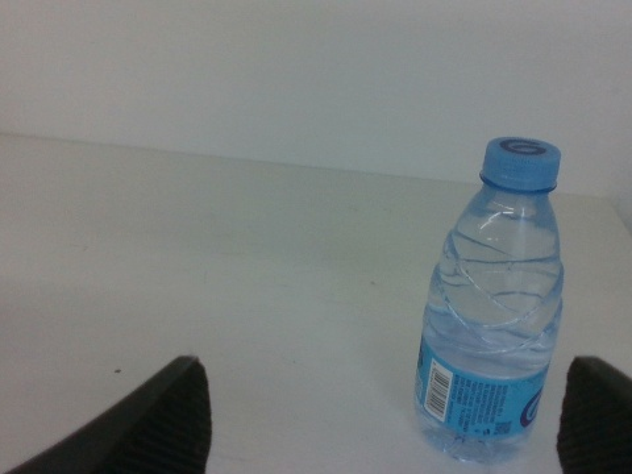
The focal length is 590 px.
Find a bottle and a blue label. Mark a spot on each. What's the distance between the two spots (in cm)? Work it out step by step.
Bottle: at (491, 317), depth ≈ 26.3 cm
Blue label: at (485, 407), depth ≈ 27.8 cm
Difference across the image ≈ 4.4 cm
Depth difference = 27.8 − 26.3 = 1.5 cm
Straight-line distance = √(difference across the image² + depth difference²) = √(4.4² + 1.5²) = 4.6 cm
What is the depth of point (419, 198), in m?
0.611
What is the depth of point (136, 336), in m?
0.379
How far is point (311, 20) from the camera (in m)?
0.584
